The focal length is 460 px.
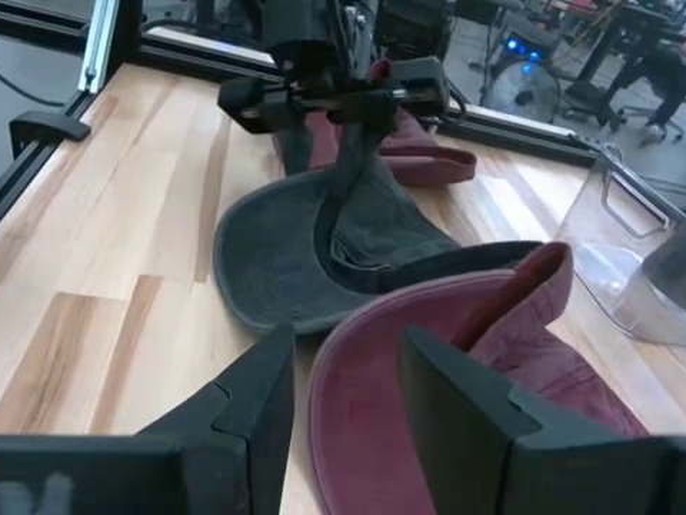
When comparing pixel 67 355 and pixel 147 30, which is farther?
pixel 147 30

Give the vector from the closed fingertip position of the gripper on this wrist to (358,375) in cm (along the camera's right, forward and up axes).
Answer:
(0.6, 12.8, -4.1)

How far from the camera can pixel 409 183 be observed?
0.511 metres

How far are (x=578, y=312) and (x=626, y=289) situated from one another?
4.5 centimetres

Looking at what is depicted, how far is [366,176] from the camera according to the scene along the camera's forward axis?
37.5 cm

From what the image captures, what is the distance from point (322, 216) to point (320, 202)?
13 millimetres

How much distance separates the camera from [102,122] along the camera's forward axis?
430 millimetres

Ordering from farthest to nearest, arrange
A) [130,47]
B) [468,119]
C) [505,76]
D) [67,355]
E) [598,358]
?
[505,76]
[468,119]
[130,47]
[598,358]
[67,355]

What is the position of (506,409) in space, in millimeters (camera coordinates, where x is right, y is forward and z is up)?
(23, 67, -21)

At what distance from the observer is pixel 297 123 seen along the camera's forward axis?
0.370m

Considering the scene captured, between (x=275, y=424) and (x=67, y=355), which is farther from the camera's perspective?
(x=67, y=355)

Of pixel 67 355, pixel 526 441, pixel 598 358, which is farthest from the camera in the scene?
pixel 598 358

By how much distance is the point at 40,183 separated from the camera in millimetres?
334

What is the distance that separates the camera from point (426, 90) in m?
0.331

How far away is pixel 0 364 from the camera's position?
0.720 ft

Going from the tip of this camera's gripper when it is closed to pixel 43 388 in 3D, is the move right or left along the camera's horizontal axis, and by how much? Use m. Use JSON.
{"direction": "left", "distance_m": 0.150}

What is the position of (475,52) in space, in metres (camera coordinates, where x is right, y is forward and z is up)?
(1.071, 3.887, 1.678)

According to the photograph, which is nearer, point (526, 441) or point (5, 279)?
point (526, 441)

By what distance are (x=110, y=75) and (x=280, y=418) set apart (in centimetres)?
56.1

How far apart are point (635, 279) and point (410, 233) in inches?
7.83

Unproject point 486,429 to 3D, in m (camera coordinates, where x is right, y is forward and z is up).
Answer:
(0.020, 0.066, -0.024)

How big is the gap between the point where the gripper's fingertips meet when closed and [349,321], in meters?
0.122

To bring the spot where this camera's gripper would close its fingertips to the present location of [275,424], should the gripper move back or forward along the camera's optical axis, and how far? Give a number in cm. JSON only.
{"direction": "back", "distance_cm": 3.5}

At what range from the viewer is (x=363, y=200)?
37.8 cm

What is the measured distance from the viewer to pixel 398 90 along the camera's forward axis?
0.331m

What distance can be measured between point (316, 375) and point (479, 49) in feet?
13.807

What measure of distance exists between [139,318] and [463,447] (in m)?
0.241
